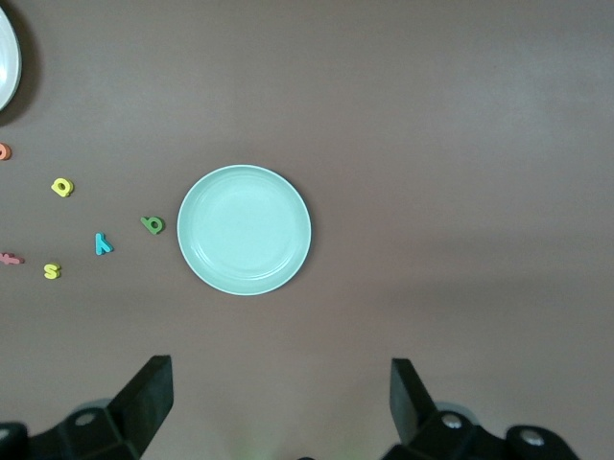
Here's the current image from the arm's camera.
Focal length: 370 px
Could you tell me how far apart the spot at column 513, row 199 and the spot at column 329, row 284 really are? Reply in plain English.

It comes to 31.1 cm.

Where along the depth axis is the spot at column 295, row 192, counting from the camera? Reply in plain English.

About 54.0 cm.

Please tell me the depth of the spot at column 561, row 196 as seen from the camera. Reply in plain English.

About 56.1 cm.

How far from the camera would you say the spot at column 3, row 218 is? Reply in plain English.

It's roughly 57.6 cm from the lens.

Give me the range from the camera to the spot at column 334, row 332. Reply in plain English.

61.0 cm or so.

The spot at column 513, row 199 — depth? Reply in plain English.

About 56.3 cm from the camera.

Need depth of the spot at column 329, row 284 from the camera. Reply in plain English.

Approximately 59.4 cm.

